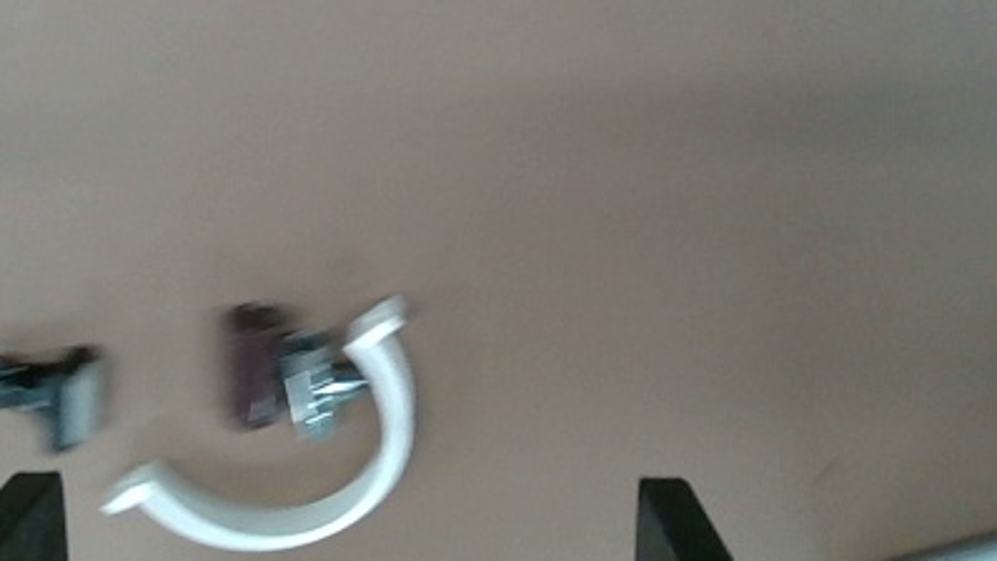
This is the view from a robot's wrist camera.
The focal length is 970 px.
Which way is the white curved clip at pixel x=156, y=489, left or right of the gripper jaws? Left.
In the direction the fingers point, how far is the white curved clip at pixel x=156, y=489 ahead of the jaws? 0.364 meters along the approach axis.
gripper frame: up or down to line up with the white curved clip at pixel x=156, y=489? It's down.
